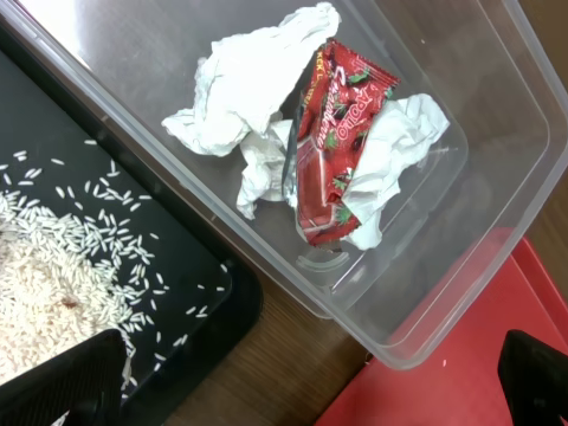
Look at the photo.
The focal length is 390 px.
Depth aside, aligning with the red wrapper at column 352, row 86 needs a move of 2.3 cm to the right and 3.8 cm up.
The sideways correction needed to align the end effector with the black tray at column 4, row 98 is 16.6 cm to the left.
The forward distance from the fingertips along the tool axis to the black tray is 13.7 cm.
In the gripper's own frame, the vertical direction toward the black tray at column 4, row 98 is up.
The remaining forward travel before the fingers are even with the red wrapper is 18.1 cm.
